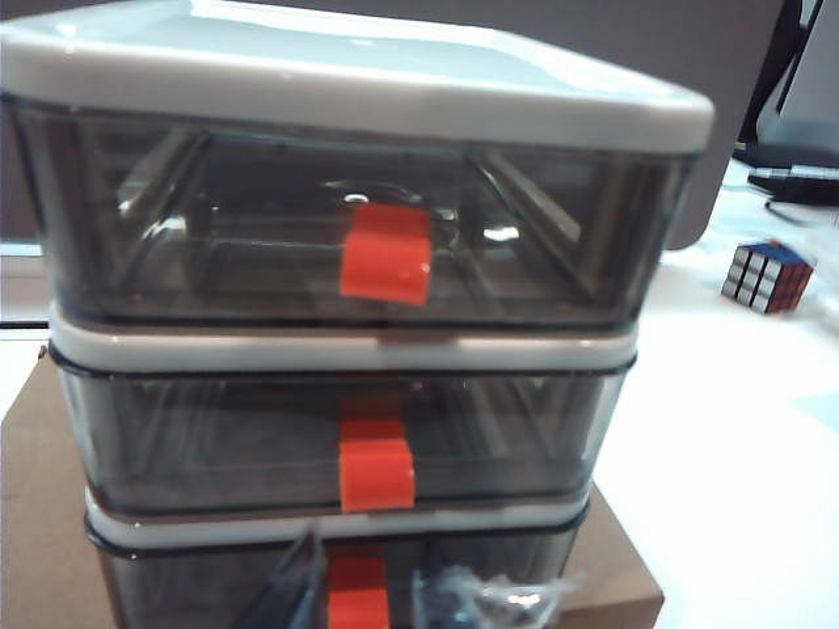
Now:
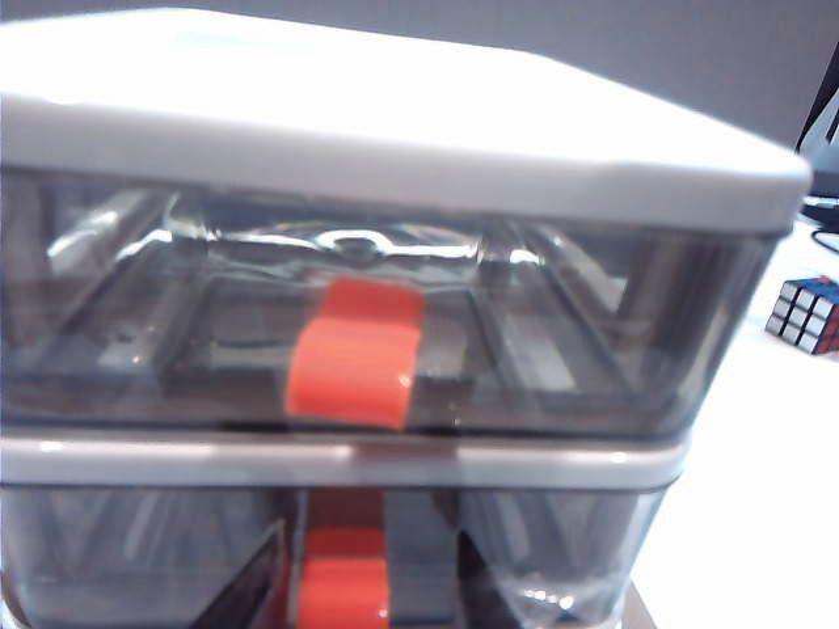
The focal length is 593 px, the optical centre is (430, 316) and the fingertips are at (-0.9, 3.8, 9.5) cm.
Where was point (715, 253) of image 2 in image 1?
[651, 173]
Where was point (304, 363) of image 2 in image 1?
[351, 255]
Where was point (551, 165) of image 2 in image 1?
[523, 101]
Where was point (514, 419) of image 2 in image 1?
[502, 315]
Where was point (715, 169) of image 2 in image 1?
[647, 104]
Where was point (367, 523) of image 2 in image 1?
[388, 416]
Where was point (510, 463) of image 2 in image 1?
[502, 348]
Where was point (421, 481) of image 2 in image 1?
[432, 364]
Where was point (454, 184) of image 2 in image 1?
[449, 118]
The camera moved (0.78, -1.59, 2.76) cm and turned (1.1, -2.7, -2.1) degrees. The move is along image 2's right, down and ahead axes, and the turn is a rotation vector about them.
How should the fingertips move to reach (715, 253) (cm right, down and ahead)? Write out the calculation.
Match in image 1: (651, 173)
Lens distortion: small
Corrected for the turn = (651, 173) rotated by (-1.1, 2.7, 2.1) degrees = (687, 191)
Parallax in y = 191 − 253 = -62 px
Pixels from centre = 191 − 316 = -125 px
Depth = (focal length × move down − pixels from centre × move ahead) / parallax = (593 × (-1.59) − (-125) × 2.76) / (-62) = (-942.87 − (-345)) / (-62) = -597.87 / (-62) = 9.6 cm
Right of the camera = (x − centre x) × depth / focal length = (715 − 430) × 9.6 / 593 = 4.6 cm
Down from the camera = (y − centre y) × depth / focal length = (253 − 316) × 9.6 / 593 = -1.0 cm
From the fingertips = (right, down, depth) − fingertips = (4.6, -1.0, 9.6) − (-0.9, 3.8, 9.5) = (5.5, -4.8, 0.1) cm
Would closing now pinch that exact spot? no
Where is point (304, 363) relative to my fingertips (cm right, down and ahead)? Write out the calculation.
Match in image 1: (351, 255)
Lens distortion: small
Corrected for the turn = (351, 255) rotated by (-1.1, 2.7, 2.1) degrees = (381, 264)
Parallax in y = 264 − 363 = -99 px
Pixels from centre = 264 − 316 = -52 px
Depth = (focal length × move down − pixels from centre × move ahead) / parallax = (593 × (-1.59) − (-52) × 2.76) / (-99) = (-942.87 − (-143.52)) / (-99) = -799.35 / (-99) = 8.1 cm
Right of the camera = (x − centre x) × depth / focal length = (304 − 430) × 8.1 / 593 = -1.7 cm
Down from the camera = (y − centre y) × depth / focal length = (363 − 316) × 8.1 / 593 = 0.6 cm
From the fingertips = (right, down, depth) − fingertips = (-1.7, 0.6, 8.1) − (-0.9, 3.8, 9.5) = (-0.8, -3.2, -1.4) cm
Would closing now pinch that exact spot? no
